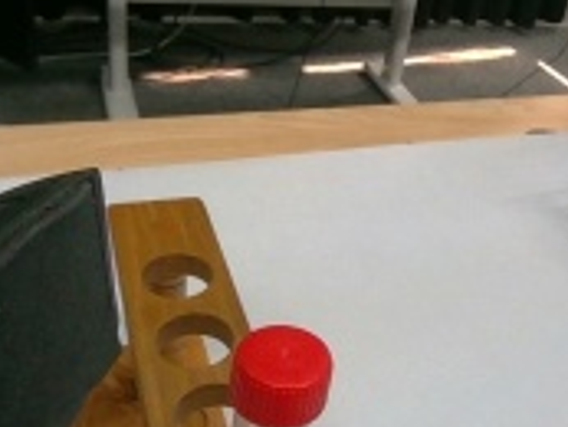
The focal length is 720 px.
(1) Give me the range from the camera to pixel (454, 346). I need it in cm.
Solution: 34.6 cm from the camera.
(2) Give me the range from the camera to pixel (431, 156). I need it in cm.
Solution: 49.9 cm from the camera.
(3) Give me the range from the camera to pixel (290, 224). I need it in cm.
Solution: 41.8 cm from the camera.
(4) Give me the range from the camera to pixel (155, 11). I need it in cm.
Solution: 224.3 cm from the camera.
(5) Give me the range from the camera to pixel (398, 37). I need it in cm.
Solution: 193.2 cm from the camera.
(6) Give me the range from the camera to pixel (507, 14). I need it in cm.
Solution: 258.2 cm from the camera.
